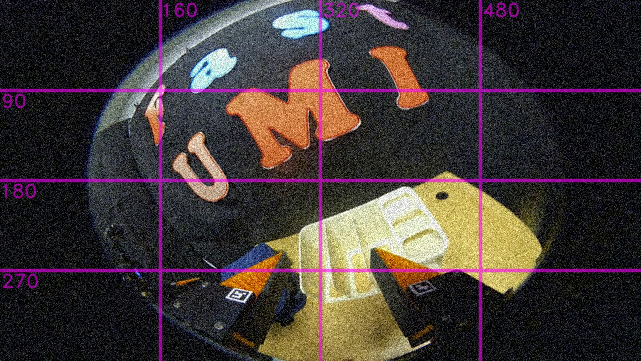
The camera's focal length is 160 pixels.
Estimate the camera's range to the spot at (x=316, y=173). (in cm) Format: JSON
{"value_cm": 57.0}

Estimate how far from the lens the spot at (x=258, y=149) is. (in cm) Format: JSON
{"value_cm": 50.2}

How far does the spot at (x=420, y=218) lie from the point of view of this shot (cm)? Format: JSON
{"value_cm": 31.5}

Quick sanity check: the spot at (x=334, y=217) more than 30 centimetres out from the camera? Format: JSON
{"value": true}

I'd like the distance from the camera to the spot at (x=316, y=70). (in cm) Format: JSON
{"value_cm": 39.4}

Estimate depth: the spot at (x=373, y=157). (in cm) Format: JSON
{"value_cm": 56.6}

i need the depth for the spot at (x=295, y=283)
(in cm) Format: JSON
{"value_cm": 44.2}

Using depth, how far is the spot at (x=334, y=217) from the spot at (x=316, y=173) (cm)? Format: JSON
{"value_cm": 20.0}

